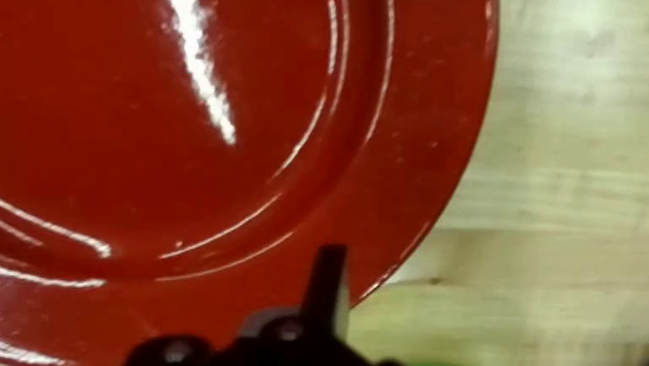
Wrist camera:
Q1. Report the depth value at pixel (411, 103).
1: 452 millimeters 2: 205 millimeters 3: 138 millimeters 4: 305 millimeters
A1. 2

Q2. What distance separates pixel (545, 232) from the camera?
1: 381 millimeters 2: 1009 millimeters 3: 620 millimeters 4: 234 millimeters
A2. 4

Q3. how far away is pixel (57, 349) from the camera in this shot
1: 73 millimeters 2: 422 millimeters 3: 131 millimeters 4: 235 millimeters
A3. 4

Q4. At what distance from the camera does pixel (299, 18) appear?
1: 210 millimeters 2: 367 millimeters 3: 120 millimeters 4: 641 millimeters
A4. 1

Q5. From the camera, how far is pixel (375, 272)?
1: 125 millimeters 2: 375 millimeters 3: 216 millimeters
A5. 3

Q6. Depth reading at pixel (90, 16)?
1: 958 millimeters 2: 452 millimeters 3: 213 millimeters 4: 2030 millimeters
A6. 3

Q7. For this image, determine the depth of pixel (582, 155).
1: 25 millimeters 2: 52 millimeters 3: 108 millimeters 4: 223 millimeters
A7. 4

